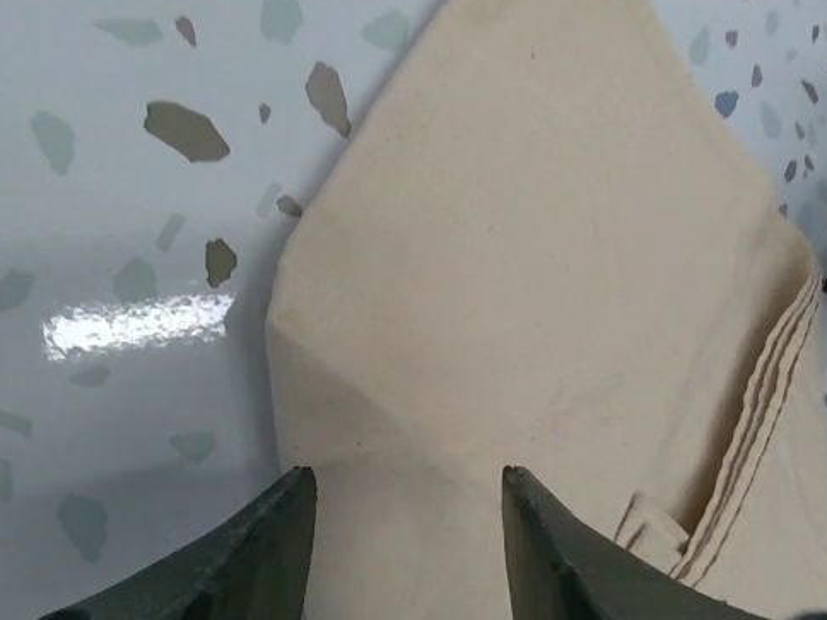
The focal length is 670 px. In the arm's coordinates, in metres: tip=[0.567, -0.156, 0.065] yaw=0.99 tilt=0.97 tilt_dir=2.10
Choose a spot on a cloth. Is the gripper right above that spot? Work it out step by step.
Cloth: pixel (544, 274)
Going straight down, the gripper lands at: (331, 453)
Error right in the image: about 0.083 m
Error up in the image: about 0.056 m
Image right, in the arm's axes = (cos(yaw), sin(yaw)) = (cos(0.99), sin(0.99)) = (0.549, 0.836)
Image up, in the arm's axes = (-sin(yaw), cos(yaw)) = (-0.836, 0.549)
Move = error right * image right + error up * image up = 0.083 * (0.549, 0.836) + 0.056 * (-0.836, 0.549) = (-0.001, 0.100) m
Target = tip + move = (0.567, -0.156) + (-0.001, 0.100) = (0.566, -0.056) m
Length of the move = sqrt((-0.001)^2 + 0.100^2) = 0.100 m
Lined up (within 0.02 m)? 0.100 >= 0.02, so no
